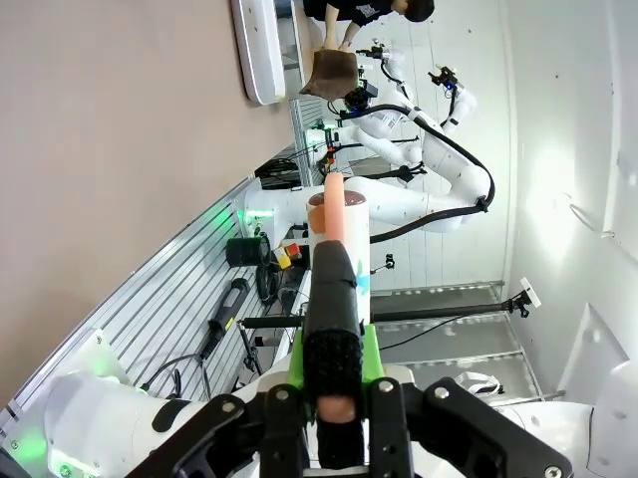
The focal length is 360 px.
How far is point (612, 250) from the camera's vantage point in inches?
78.77

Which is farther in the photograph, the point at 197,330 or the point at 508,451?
the point at 197,330

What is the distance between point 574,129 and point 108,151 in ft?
10.338

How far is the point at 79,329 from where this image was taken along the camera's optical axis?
414 millimetres

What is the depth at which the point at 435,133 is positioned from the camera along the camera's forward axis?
1.075 metres

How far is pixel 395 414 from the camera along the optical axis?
9.5cm

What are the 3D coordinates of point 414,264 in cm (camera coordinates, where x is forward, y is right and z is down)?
(453.5, 113.3, 8.5)

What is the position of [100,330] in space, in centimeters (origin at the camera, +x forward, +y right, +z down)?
(45.0, -33.2, 10.6)

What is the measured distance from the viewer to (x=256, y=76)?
2.620ft

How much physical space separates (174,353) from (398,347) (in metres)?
3.446

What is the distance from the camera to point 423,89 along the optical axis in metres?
3.607

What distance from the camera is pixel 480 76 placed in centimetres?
337.2

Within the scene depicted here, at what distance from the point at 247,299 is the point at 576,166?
9.166 feet

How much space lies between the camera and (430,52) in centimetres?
339.1

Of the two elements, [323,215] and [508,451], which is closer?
[508,451]

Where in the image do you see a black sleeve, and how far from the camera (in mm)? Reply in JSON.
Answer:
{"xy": [332, 297], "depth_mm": 135}

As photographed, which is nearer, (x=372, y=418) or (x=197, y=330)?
(x=372, y=418)

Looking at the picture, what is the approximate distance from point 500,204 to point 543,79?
5.516ft
